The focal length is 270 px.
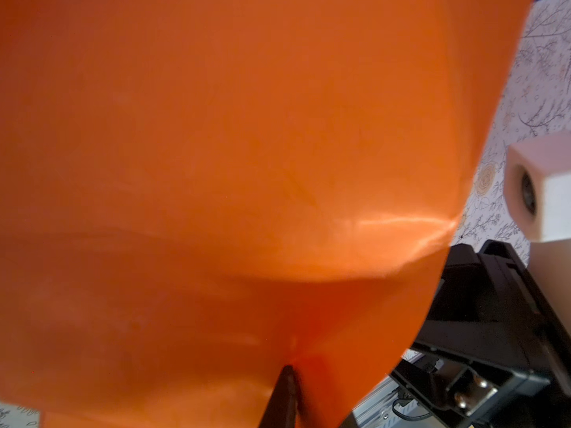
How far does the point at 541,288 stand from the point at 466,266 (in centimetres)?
3.4

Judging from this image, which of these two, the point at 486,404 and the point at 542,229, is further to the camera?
the point at 486,404

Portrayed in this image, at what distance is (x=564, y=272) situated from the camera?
96mm

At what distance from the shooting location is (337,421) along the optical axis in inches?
2.51

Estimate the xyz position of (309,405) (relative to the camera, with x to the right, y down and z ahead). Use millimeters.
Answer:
(7, 51, 73)

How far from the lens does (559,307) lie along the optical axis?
0.10m

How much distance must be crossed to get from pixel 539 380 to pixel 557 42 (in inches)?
15.04

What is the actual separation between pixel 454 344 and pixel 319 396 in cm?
7.5

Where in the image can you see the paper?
[209, 163]

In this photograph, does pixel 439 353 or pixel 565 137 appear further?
pixel 439 353

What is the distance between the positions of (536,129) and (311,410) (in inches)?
17.50

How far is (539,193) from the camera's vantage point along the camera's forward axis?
0.273 feet

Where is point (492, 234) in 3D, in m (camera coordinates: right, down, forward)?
(0.312, 0.030, 0.369)

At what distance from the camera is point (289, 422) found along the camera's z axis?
0.07 m

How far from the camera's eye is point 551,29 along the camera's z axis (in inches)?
10.85

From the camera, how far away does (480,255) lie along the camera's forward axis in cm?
14.2

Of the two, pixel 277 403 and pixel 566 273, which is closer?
pixel 277 403

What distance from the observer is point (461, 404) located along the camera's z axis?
0.382 ft
